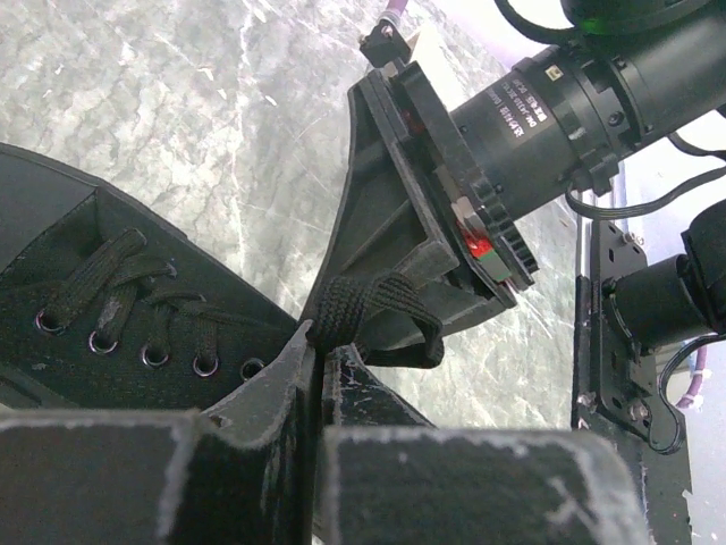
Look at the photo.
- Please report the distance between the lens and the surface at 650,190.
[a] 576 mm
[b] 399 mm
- a
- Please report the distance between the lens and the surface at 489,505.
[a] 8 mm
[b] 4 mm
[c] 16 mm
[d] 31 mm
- d
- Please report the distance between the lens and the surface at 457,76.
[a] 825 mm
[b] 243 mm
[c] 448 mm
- c
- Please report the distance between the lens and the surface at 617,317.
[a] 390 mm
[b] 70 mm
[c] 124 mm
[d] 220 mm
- a
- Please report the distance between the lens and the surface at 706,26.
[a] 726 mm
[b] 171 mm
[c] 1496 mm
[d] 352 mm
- b
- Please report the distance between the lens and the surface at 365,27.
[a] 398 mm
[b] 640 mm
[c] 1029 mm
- a
